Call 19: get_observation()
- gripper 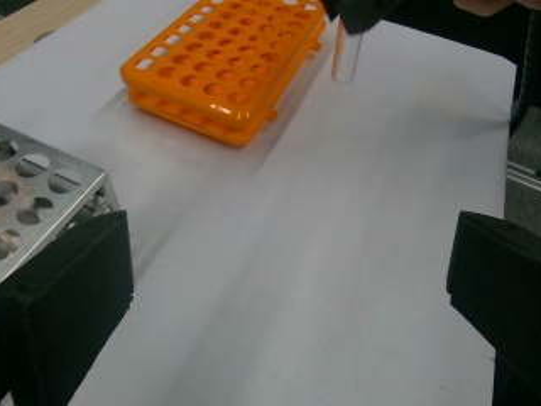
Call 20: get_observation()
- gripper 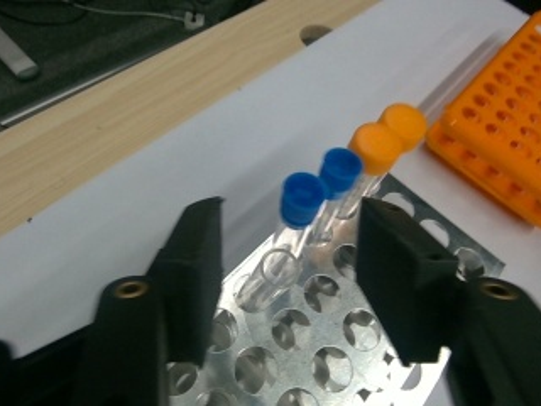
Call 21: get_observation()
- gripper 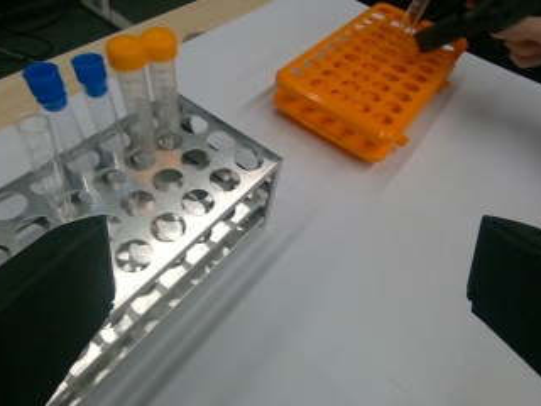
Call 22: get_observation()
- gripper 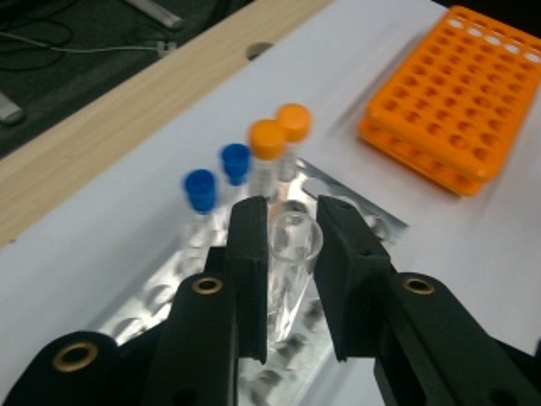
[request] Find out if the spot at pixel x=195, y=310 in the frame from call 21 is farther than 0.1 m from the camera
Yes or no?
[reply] yes
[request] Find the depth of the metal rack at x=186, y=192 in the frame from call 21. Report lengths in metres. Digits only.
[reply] 0.211
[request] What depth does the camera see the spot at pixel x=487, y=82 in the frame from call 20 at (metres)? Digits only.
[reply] 0.322
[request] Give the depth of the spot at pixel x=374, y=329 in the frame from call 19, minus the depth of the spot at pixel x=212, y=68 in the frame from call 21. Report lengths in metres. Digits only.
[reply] -0.156
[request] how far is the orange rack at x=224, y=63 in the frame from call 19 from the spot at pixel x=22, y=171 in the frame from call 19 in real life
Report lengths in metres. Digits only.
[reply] 0.188
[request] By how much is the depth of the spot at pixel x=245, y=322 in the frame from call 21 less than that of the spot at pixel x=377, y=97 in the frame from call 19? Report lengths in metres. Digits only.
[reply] 0.156
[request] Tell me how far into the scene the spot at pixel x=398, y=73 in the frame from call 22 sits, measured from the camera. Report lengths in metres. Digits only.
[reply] 0.362
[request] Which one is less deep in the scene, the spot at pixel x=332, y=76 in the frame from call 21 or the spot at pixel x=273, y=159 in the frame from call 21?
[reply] spot at pixel x=273, y=159 in the frame from call 21
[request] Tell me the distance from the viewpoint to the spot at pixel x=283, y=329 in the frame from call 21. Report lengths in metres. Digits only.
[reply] 0.247
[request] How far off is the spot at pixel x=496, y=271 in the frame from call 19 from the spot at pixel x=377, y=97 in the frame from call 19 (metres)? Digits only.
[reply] 0.355
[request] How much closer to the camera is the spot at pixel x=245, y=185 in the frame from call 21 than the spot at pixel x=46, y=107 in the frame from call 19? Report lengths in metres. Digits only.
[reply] 0.112
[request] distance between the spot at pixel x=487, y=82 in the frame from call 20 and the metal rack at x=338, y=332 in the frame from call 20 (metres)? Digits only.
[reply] 0.274
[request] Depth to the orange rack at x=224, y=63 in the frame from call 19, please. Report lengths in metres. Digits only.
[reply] 0.324
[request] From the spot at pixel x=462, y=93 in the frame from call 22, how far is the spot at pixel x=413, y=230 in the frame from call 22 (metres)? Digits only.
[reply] 0.152
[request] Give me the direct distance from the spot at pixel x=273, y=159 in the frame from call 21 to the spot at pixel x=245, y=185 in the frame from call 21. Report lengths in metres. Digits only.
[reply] 0.029
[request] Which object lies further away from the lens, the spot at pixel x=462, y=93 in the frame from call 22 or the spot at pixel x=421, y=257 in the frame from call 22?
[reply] spot at pixel x=462, y=93 in the frame from call 22
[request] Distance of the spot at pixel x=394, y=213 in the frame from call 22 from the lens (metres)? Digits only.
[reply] 0.334
